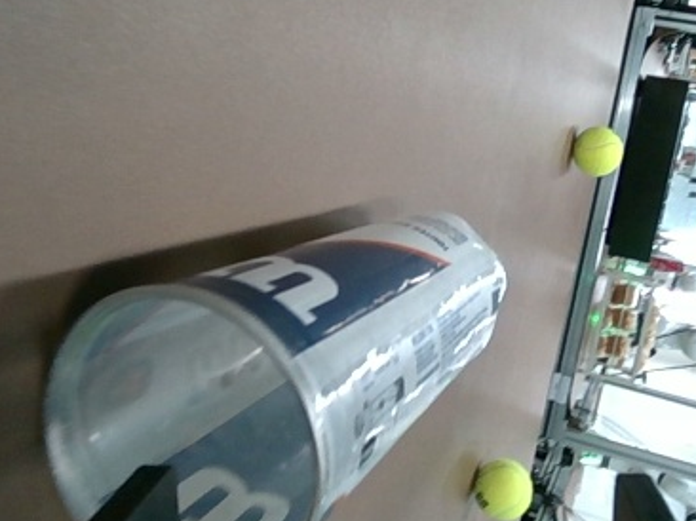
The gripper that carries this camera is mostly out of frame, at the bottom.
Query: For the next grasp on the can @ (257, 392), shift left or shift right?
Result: left
